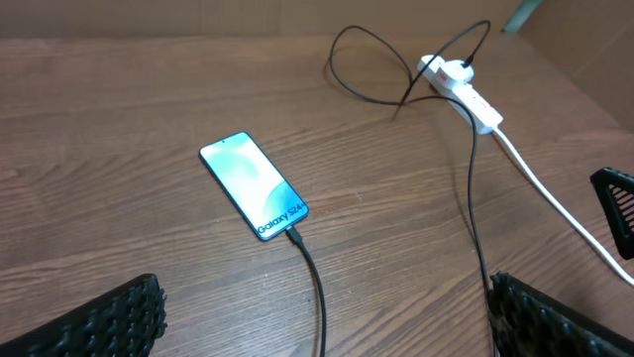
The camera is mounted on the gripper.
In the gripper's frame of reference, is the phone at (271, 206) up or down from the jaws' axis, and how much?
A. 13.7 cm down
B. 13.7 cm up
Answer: A
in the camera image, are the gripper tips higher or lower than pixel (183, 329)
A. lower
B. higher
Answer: B
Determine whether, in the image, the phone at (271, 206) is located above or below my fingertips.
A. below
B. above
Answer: B
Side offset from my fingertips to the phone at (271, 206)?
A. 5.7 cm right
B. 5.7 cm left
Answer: B
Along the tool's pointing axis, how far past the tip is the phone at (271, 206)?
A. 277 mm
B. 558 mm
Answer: A
